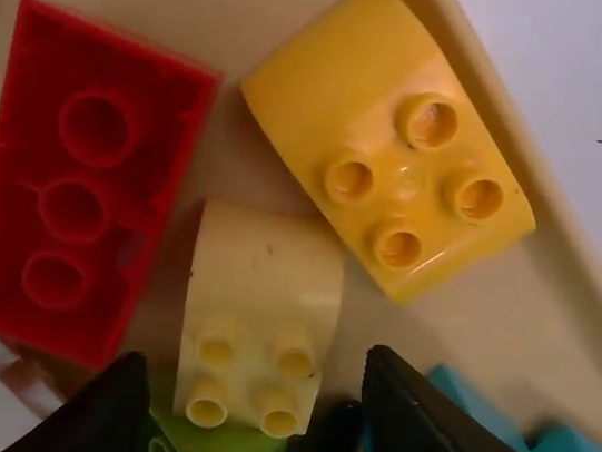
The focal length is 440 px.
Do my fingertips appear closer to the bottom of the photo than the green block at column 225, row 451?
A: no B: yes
A
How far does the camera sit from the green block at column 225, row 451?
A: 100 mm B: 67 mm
A
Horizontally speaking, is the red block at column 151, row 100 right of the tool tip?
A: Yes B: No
B
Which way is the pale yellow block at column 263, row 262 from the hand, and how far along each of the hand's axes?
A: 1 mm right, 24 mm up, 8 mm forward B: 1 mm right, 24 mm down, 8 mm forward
A
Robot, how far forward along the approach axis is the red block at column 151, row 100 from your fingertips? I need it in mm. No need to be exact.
8 mm
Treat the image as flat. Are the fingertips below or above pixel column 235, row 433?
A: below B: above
B
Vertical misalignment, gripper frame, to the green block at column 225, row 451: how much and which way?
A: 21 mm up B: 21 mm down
B
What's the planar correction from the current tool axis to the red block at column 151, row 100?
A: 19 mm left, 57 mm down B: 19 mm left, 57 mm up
B
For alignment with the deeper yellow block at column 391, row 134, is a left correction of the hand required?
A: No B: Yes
A
